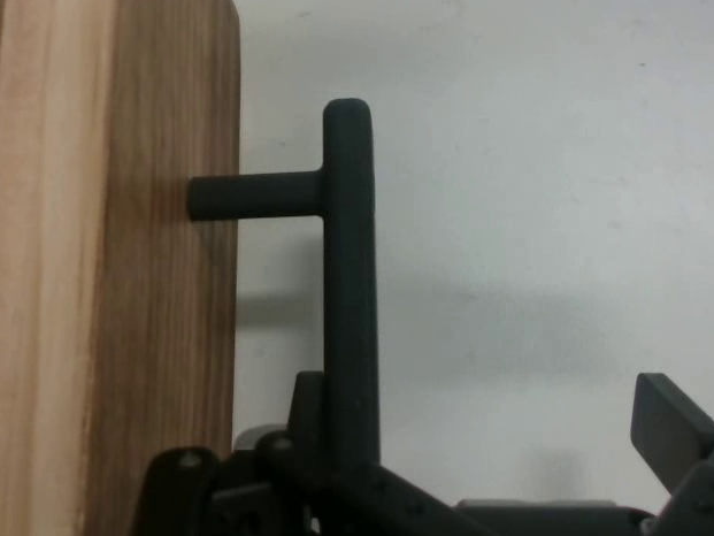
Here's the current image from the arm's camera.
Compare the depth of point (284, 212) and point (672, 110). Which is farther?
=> point (672, 110)
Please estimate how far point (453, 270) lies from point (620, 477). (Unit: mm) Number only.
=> 94
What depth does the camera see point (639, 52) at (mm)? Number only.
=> 283
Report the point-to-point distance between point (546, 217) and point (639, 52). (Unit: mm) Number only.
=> 80
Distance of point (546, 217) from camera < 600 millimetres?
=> yes
